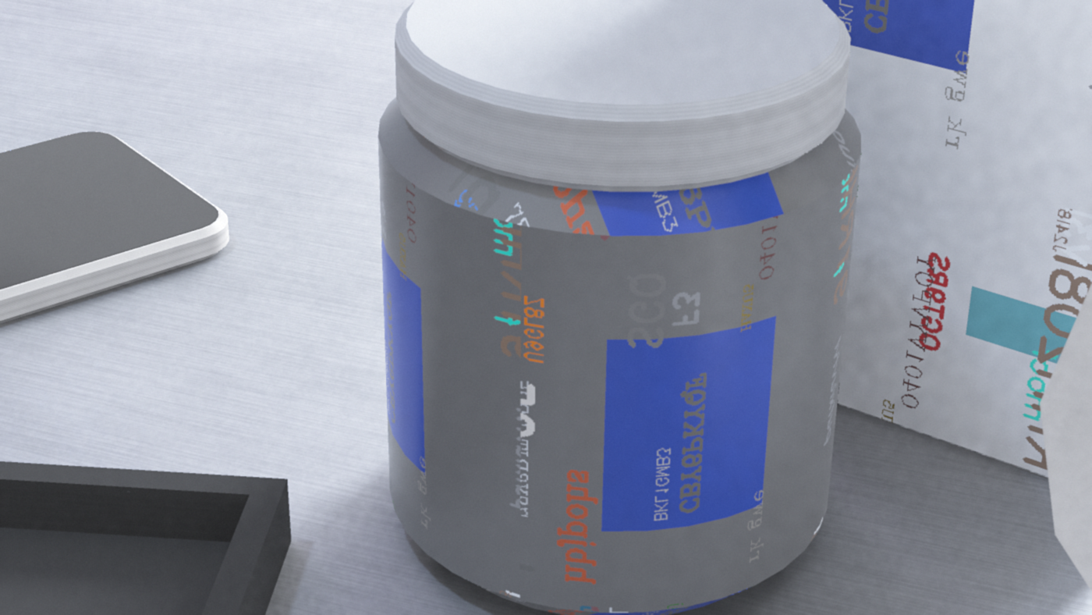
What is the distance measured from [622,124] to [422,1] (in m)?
0.058

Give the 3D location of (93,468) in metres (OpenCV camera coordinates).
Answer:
(-0.085, 0.030, 0.369)

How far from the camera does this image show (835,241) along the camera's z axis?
13.13 inches

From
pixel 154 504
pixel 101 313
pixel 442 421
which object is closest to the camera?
pixel 442 421

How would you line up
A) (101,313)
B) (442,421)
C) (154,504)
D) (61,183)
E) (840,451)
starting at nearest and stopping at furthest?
(442,421) → (154,504) → (840,451) → (101,313) → (61,183)

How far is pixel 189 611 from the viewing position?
350 millimetres

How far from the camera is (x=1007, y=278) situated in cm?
38.2

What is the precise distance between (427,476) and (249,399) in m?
0.079

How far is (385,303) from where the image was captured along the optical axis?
0.355 meters

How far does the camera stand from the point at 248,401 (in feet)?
1.370

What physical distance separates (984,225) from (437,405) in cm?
11.5

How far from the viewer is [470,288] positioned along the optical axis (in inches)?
12.75

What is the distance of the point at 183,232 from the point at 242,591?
5.94 inches

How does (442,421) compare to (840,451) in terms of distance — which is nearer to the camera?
(442,421)

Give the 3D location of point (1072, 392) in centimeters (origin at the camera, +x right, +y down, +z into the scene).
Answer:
(5.3, 0.8, 19.7)

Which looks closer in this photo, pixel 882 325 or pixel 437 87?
pixel 437 87

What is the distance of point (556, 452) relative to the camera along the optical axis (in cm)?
33.1

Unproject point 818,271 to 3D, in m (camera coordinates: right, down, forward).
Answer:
(0.046, -0.006, 0.331)

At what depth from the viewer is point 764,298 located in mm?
323

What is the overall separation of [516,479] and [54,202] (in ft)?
0.633

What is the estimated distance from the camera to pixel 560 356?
12.68 inches

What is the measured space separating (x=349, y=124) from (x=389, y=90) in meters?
0.026

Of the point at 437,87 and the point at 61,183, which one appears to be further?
the point at 61,183
